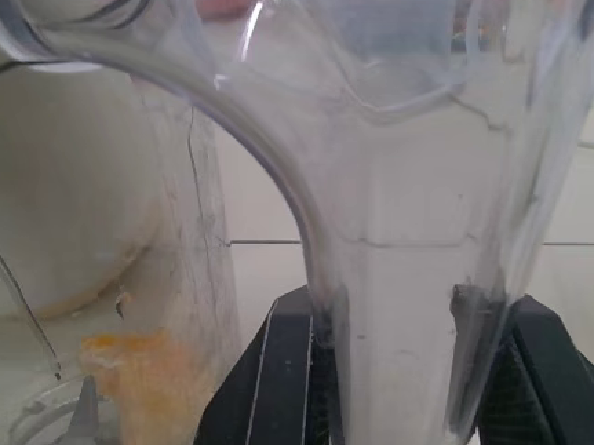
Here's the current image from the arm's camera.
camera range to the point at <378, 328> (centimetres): 6.7
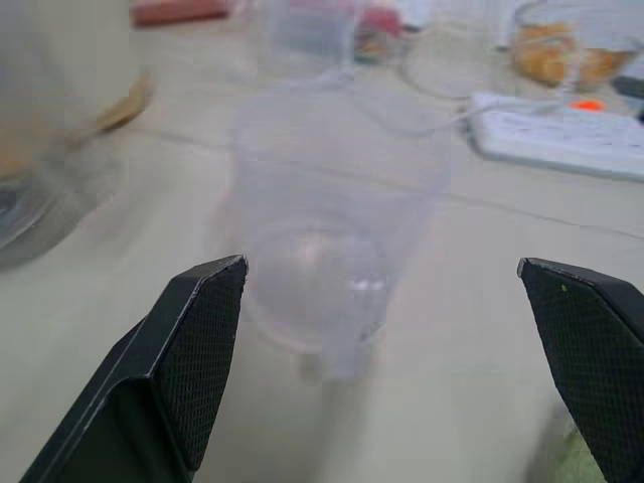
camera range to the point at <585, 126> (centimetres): 38.4
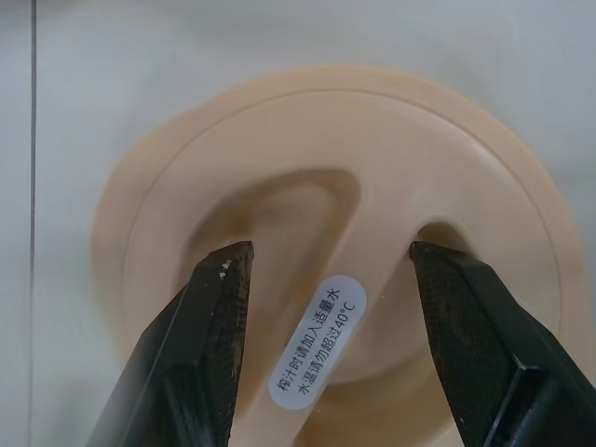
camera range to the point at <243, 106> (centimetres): 9.6
